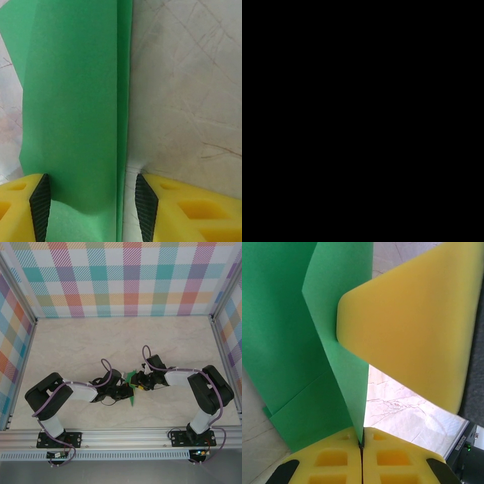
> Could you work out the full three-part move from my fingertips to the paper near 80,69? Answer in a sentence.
In the end effector's own frame, reaching the paper near 80,69 takes a move of 0.4 centimeters to the left, 4.7 centimeters up and 0.1 centimeters back.
